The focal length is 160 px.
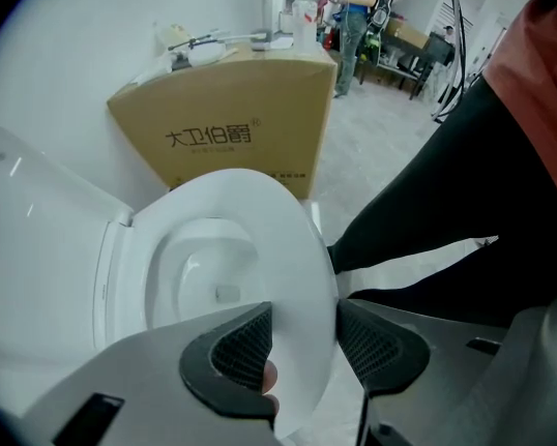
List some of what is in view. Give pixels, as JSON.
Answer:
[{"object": "seat", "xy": [276, 232]}]

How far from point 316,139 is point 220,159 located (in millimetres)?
373

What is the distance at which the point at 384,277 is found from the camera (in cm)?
61.0

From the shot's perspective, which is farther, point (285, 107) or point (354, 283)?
point (354, 283)

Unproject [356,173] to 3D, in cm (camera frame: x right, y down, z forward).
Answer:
(46.3, -30.4, 83.9)

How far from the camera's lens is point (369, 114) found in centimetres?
110.5

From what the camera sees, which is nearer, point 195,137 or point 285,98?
point 285,98

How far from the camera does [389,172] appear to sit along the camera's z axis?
2.728ft

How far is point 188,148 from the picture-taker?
534 mm

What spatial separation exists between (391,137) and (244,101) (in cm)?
123.1

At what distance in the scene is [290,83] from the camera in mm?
323

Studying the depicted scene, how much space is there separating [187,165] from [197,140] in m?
0.16

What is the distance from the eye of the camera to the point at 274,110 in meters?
0.40

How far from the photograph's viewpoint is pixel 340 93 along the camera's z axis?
1248 mm

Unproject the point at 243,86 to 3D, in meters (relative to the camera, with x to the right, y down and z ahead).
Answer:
(-0.104, -0.362, 0.339)

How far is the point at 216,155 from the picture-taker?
1.857ft

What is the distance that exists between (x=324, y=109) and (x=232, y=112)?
0.27m

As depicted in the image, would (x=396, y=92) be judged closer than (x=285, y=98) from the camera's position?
No
